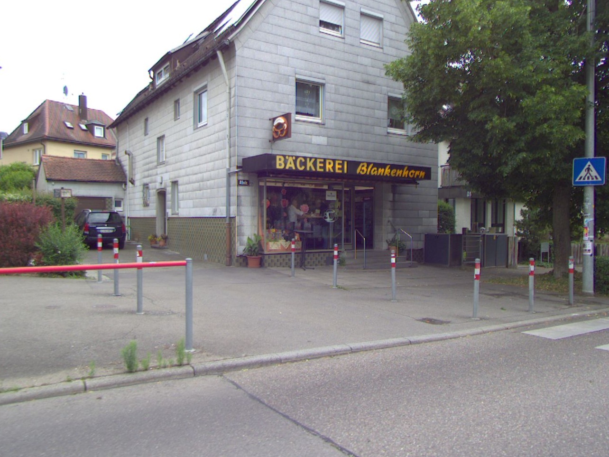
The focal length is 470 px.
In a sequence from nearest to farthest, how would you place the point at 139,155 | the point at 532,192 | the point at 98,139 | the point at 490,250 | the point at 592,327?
1. the point at 592,327
2. the point at 532,192
3. the point at 490,250
4. the point at 139,155
5. the point at 98,139

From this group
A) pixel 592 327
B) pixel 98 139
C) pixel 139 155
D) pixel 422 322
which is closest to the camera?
pixel 422 322

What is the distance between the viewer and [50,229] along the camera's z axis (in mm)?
10238

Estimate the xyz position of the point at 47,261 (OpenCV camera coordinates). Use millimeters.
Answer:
(-5758, 704, 10062)

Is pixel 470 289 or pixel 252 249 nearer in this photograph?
pixel 470 289

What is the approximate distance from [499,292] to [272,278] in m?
5.00

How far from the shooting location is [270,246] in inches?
544

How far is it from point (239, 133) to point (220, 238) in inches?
123

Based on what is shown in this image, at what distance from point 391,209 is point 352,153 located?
2.62 metres

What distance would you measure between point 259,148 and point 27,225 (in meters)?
6.63

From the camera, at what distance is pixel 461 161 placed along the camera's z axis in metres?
12.3

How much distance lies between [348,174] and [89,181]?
14361mm

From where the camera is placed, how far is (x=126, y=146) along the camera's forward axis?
21733 mm

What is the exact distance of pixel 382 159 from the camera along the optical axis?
14.9 m

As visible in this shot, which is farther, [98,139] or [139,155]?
[98,139]

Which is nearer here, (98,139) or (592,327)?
(592,327)

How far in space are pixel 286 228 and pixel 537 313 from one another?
26.3 feet

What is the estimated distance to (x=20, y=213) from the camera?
9937mm

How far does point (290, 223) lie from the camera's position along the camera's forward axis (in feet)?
50.0

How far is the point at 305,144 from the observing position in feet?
48.8

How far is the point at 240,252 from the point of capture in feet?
45.0

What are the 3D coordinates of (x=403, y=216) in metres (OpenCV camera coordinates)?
(3.65, -0.45, 17.65)

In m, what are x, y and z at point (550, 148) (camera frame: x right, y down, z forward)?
(5.75, -1.80, 11.45)
